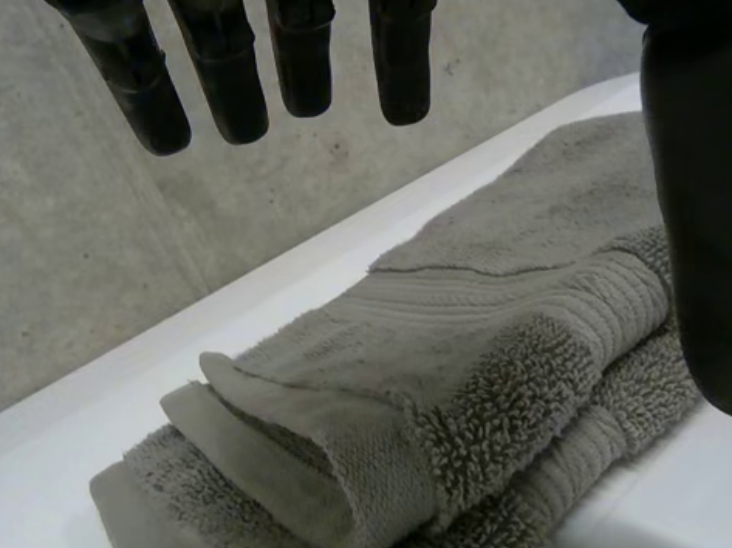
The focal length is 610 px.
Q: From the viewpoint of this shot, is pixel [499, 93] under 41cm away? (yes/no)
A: no
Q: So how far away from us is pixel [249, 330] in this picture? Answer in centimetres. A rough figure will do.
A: 48cm
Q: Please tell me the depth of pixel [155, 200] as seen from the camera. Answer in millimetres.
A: 616mm
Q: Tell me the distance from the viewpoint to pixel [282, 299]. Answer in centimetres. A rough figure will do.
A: 53cm
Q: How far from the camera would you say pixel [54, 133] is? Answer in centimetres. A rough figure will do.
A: 57cm
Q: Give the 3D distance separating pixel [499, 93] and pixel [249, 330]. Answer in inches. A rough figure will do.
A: 21in
